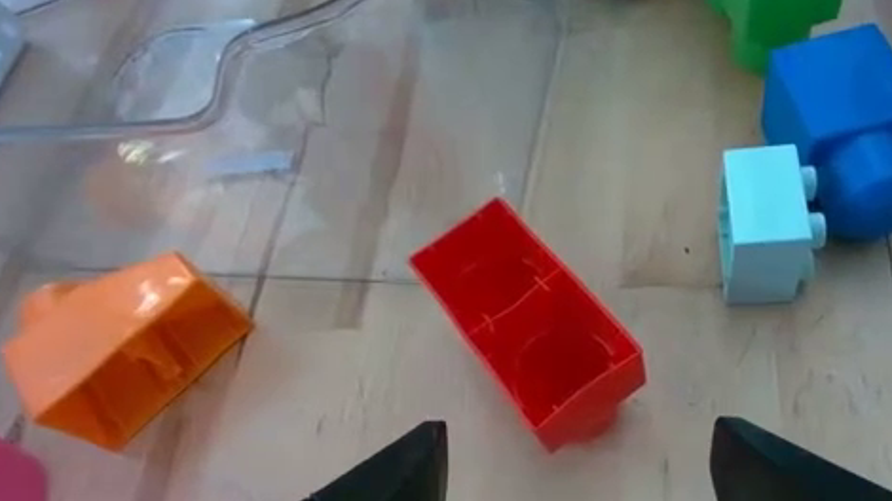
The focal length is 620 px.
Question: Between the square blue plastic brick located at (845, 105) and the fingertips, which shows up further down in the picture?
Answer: The fingertips are further down in the picture.

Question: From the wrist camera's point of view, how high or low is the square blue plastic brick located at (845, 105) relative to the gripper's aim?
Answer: I'd say 2.3 in up.

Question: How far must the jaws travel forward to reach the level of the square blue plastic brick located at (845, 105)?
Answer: Around 3.3 in to go.

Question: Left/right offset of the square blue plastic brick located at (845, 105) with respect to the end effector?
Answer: Estimate: 3.0 in right.

